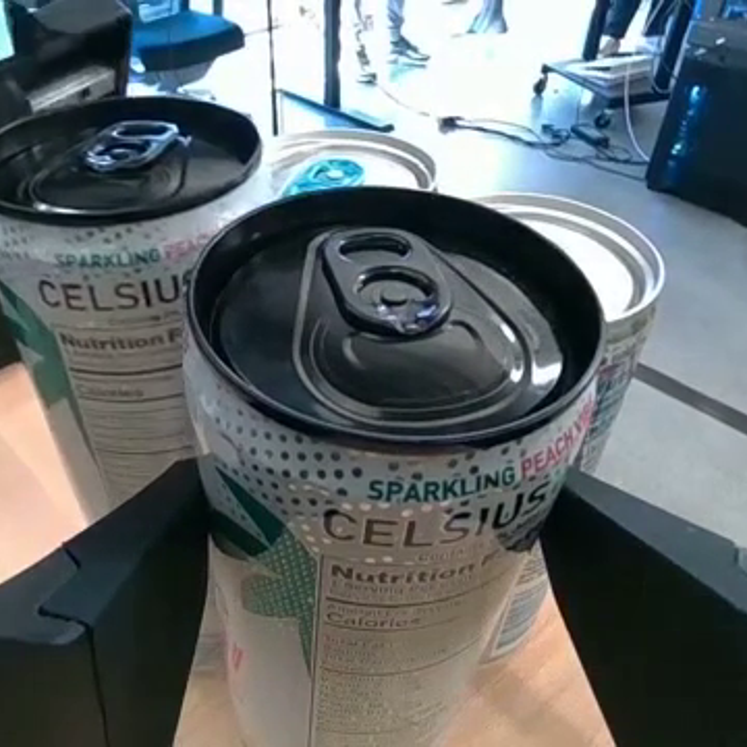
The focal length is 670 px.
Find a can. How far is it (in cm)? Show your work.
Pixel: (395, 318)
Edges: (200, 466), (571, 466)
Apparent span = 571 - 200 = 371 px
Actual span ≈ 4.7 cm
Depth = focal length · actual span / apparent span = 670 · 4.7 / 371 = 8.5 cm
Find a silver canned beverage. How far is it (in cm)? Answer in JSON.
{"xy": [322, 158], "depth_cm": 17.0}
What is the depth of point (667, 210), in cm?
251.5
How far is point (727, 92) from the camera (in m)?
2.34
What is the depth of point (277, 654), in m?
0.10
